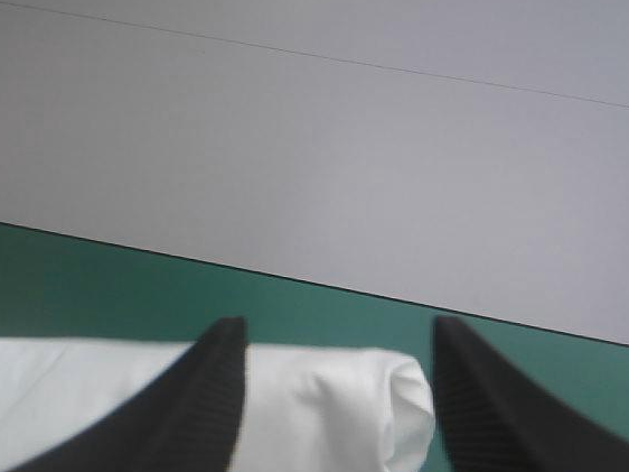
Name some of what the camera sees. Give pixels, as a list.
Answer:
- T-shirt (308,416)

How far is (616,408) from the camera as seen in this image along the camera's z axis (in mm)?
340

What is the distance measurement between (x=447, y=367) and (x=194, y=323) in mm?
264

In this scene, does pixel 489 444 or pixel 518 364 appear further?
pixel 518 364

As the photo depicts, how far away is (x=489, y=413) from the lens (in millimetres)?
85

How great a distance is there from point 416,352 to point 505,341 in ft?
0.203

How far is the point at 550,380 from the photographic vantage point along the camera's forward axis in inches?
13.72

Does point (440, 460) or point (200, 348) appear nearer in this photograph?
point (200, 348)

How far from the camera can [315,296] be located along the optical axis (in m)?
0.376

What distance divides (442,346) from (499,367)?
0.016 m

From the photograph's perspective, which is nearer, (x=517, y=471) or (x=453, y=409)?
(x=517, y=471)

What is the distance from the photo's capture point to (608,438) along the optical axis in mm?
74

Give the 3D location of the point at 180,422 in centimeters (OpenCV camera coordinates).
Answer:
(-1.9, 2.6, 8.1)

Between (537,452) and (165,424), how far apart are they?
50 millimetres

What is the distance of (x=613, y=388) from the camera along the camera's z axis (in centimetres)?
34.9

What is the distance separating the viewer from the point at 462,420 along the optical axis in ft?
0.327

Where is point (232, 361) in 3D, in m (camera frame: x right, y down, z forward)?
(-0.016, 0.024, 0.108)

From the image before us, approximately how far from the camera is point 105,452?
0.073 metres
